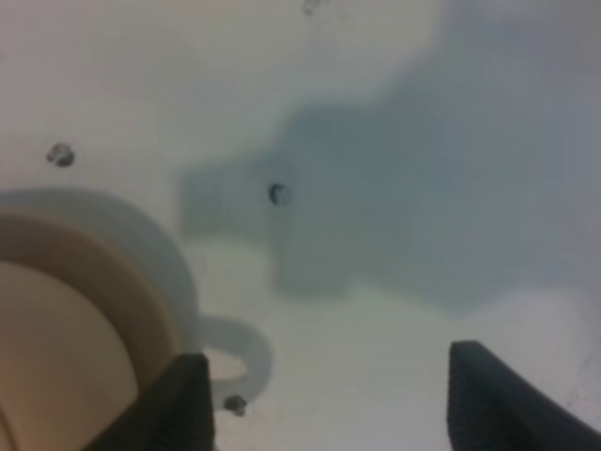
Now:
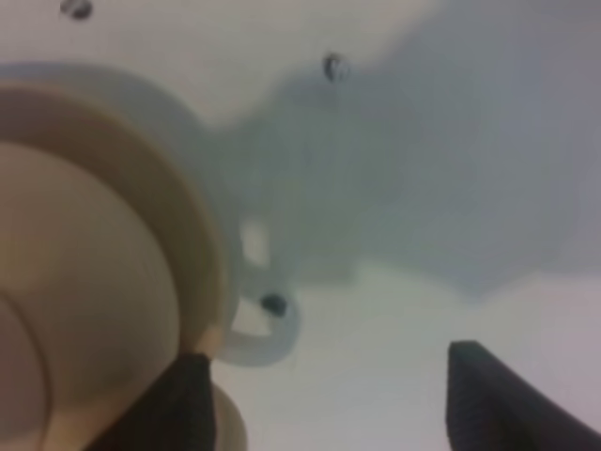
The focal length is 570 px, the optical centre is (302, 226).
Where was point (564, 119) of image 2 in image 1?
[467, 228]
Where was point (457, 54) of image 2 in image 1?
[371, 180]
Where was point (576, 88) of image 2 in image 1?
[473, 202]
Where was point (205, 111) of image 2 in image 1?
[162, 238]
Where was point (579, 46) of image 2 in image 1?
[471, 169]
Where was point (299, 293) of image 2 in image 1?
[252, 393]
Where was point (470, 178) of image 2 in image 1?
[394, 281]
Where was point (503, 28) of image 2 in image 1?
[407, 158]
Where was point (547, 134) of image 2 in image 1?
[454, 241]
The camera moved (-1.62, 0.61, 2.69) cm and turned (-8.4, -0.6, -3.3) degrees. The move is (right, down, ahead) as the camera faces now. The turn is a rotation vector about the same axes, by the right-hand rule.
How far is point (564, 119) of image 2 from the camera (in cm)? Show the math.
Match in image 1: (467, 228)
Lens distortion: small
Corrected for the turn = (467, 228) rotated by (8.4, 0.6, 3.3) degrees = (477, 154)
Disparity in x = 477 - 564 = -87 px
Pixels from centre = 477 - 302 = 175 px
Depth = (focal length · move right - pixels from centre · move ahead) / disparity = (570 · (-1.62) - 175 · 2.69) / (-87) = (-923.4 - 470.75) / (-87) = -1394.15 / (-87) = 16.0 cm
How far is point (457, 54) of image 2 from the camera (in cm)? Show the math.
Match in image 1: (371, 180)
Lens distortion: small
Corrected for the turn = (371, 180) rotated by (8.4, 0.6, 3.3) degrees = (384, 99)
Disparity in x = 384 - 457 = -73 px
Pixels from centre = 384 - 302 = 82 px
Depth = (focal length · move right - pixels from centre · move ahead) / disparity = (570 · (-1.62) - 82 · 2.69) / (-73) = (-923.4 - 220.58) / (-73) = -1143.98 / (-73) = 15.7 cm
